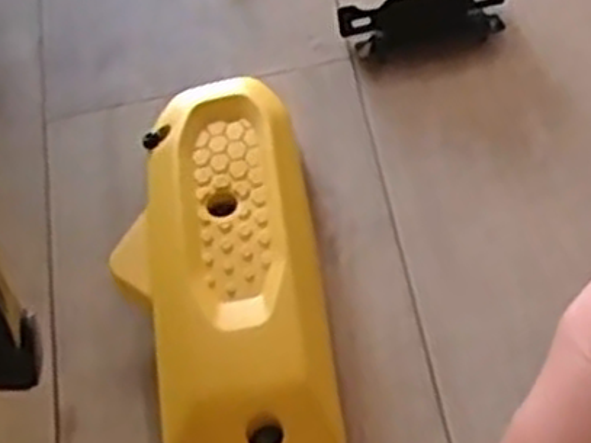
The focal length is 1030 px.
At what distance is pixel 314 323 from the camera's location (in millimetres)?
517

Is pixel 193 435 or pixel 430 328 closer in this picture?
pixel 193 435

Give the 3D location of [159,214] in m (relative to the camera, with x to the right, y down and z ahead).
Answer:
(-0.076, -0.004, 0.579)

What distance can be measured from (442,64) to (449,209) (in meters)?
0.11

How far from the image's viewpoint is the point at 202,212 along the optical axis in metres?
0.57

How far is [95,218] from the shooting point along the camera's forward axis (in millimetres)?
621

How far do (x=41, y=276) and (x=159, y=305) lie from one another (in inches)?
3.70

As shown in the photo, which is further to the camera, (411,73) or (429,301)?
(411,73)

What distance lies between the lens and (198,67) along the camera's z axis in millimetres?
673

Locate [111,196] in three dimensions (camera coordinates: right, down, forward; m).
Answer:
(-0.111, -0.015, 0.632)

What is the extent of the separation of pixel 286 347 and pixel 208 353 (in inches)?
1.53

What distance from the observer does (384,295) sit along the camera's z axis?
56.2 cm

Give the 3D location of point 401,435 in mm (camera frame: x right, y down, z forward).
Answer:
(53, 108, 517)

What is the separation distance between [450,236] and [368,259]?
49 millimetres

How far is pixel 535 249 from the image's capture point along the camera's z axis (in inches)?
22.24

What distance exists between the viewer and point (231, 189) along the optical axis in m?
0.58

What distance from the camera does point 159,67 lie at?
68.0 centimetres

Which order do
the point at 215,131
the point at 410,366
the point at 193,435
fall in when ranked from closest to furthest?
1. the point at 193,435
2. the point at 410,366
3. the point at 215,131

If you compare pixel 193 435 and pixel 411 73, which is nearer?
pixel 193 435

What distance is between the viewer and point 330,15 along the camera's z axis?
2.262ft

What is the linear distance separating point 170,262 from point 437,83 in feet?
0.70

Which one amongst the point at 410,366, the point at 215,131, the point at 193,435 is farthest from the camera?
the point at 215,131

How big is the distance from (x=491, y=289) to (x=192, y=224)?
0.545ft
